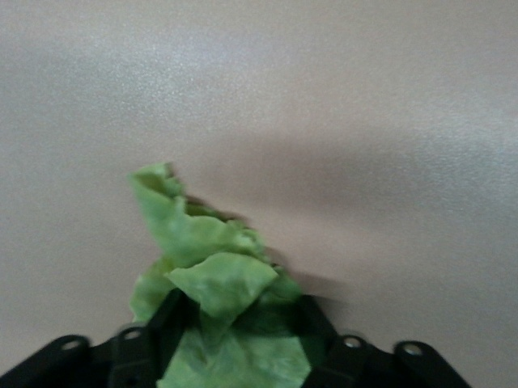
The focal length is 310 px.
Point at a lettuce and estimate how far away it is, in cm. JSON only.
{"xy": [214, 275], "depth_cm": 12.8}
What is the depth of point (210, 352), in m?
0.139
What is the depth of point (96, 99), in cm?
13.7
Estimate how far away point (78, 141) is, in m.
0.142
